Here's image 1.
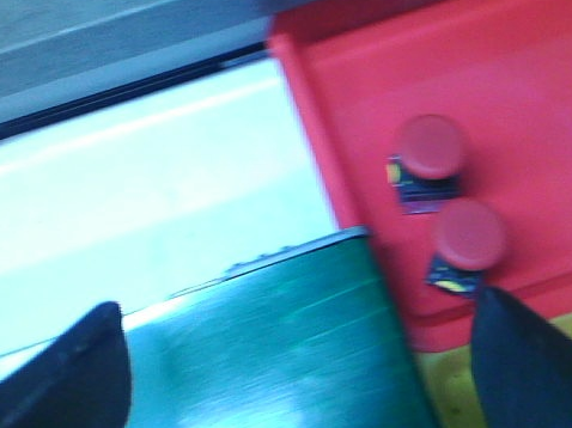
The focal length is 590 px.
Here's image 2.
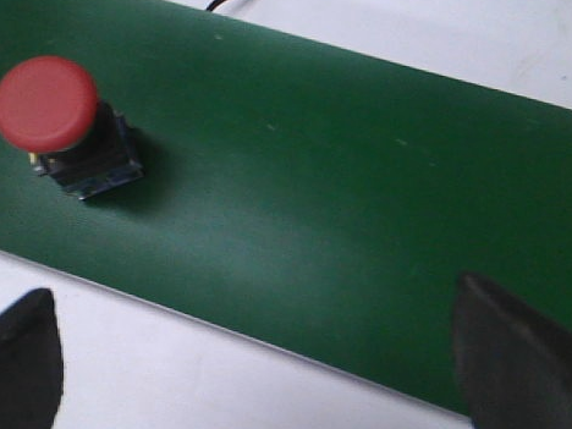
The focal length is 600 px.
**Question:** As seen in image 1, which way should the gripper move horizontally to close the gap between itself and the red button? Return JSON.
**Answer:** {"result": "right"}

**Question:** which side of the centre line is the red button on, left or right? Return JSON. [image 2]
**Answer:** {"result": "left"}

